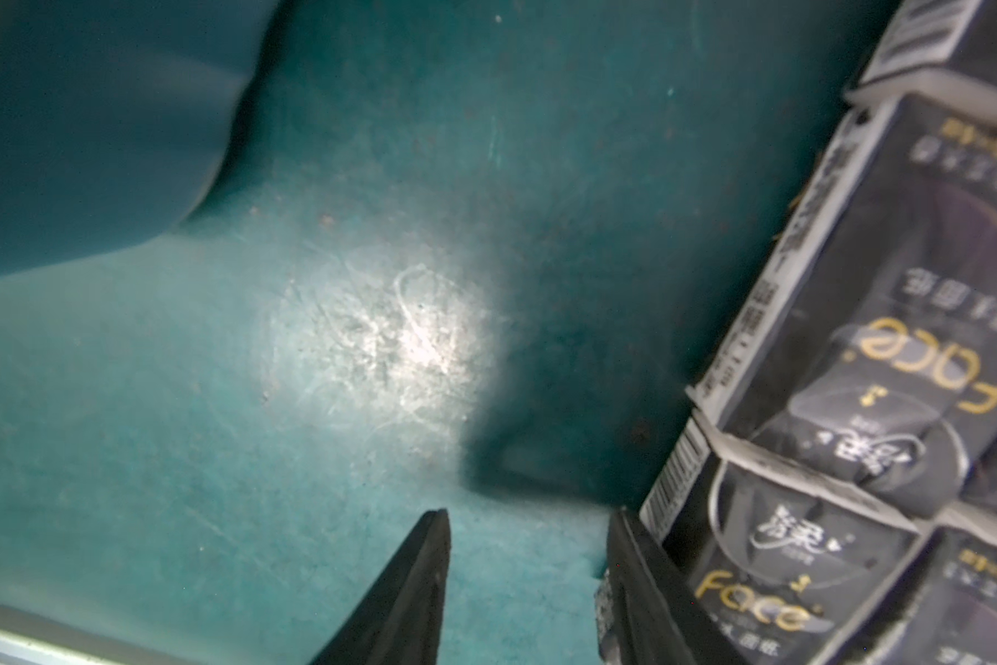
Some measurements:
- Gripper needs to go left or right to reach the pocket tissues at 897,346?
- Right.
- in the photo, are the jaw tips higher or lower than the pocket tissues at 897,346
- Lower.
